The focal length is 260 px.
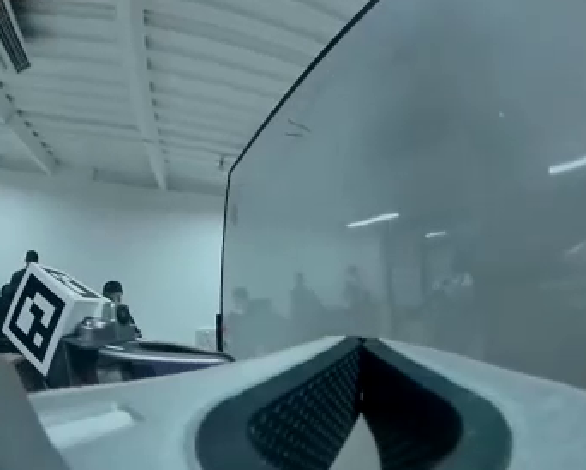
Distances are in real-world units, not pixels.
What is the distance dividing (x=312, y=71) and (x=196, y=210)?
384.8 cm

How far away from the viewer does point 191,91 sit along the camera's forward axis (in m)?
2.203

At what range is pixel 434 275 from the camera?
22.7cm

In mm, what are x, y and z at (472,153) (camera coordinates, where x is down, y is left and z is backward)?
(-75, -164, -194)

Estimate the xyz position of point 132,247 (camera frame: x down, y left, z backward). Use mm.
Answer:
(209, 2301, -3651)

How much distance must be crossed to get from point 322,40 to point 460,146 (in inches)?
74.68

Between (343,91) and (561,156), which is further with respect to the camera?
(343,91)

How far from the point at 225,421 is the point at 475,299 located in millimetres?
212

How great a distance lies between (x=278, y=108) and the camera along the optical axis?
0.675 m

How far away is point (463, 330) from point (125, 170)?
4.477m

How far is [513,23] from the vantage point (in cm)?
14.4

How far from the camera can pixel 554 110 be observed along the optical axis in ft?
0.404

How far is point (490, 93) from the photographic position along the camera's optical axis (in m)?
0.174

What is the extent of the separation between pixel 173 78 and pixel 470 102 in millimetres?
2510

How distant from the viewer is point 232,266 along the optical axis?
0.887 m

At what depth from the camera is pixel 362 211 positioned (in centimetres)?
33.1

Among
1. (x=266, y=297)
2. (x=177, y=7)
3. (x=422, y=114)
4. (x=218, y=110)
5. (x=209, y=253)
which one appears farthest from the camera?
(x=209, y=253)

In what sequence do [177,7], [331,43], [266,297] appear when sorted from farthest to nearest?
1. [177,7]
2. [266,297]
3. [331,43]

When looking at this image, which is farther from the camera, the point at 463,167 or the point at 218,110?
the point at 218,110

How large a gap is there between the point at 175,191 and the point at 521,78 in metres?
4.404

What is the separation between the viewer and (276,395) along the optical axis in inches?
2.81

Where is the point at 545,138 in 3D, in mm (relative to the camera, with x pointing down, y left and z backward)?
(-75, -195, -132)

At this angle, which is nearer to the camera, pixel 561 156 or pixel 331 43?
pixel 561 156
